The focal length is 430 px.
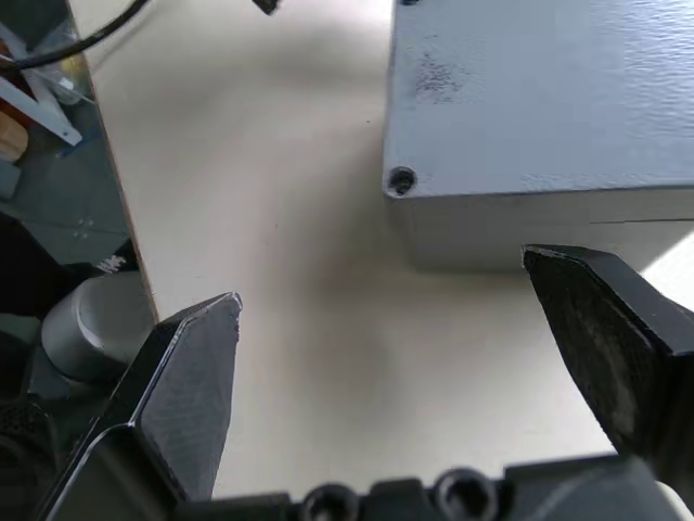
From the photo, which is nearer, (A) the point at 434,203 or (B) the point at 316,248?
(A) the point at 434,203

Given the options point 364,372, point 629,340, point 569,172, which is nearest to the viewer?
point 629,340

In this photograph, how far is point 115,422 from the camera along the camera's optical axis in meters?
0.060

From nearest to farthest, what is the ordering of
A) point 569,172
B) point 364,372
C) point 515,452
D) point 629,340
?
1. point 629,340
2. point 569,172
3. point 515,452
4. point 364,372

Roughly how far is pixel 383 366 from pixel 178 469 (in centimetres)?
8.9

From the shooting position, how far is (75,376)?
0.332 metres

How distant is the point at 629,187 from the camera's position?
87mm

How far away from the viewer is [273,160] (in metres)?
0.197

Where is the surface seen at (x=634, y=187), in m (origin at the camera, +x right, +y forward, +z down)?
(0.059, 0.086, -0.014)

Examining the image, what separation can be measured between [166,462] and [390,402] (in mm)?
88

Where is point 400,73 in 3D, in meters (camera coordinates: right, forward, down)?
(0.014, 0.114, -0.049)

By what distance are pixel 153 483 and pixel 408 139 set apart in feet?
0.287

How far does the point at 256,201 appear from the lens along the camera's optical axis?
0.624 ft

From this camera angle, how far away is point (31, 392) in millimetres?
317

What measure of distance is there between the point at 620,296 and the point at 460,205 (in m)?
0.042

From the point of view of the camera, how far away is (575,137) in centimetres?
9.4

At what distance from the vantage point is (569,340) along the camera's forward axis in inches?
3.34

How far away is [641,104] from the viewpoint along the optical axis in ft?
0.302

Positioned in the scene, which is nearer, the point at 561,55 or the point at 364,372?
the point at 561,55

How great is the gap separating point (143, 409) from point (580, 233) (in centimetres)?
10.4

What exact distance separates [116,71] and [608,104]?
26.2 centimetres

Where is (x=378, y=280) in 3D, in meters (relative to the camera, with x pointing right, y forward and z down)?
(0.012, 0.159, 0.009)

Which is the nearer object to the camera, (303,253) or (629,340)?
(629,340)
